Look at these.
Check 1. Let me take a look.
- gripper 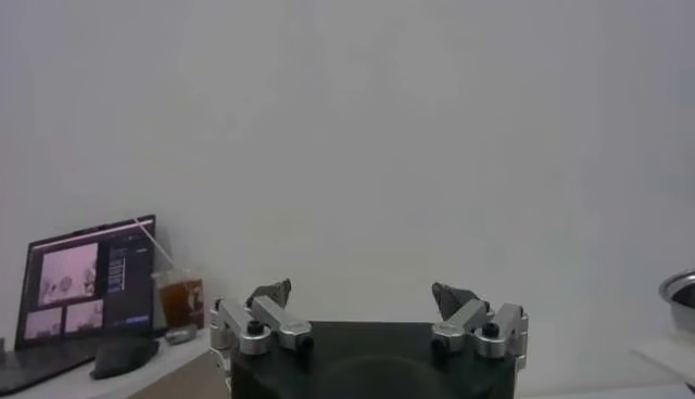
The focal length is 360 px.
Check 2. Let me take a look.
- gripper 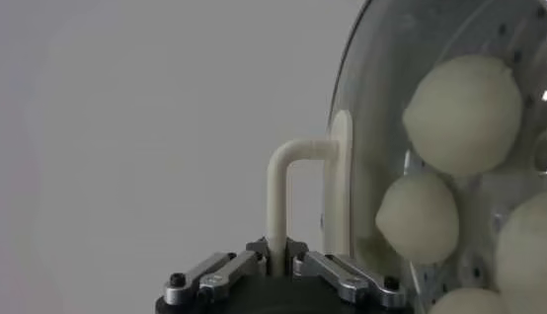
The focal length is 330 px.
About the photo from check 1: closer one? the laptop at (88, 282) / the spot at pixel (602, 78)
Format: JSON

{"answer": "spot at pixel (602, 78)"}

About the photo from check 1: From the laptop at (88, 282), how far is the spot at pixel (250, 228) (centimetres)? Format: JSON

{"answer_cm": 38.9}

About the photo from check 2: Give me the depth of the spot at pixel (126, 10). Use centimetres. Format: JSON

{"answer_cm": 56.4}

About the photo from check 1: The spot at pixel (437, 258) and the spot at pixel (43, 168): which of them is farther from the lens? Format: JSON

{"answer": "spot at pixel (43, 168)"}

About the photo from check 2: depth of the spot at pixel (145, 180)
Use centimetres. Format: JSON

{"answer_cm": 54.7}

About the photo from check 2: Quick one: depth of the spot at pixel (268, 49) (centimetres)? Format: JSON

{"answer_cm": 57.5}

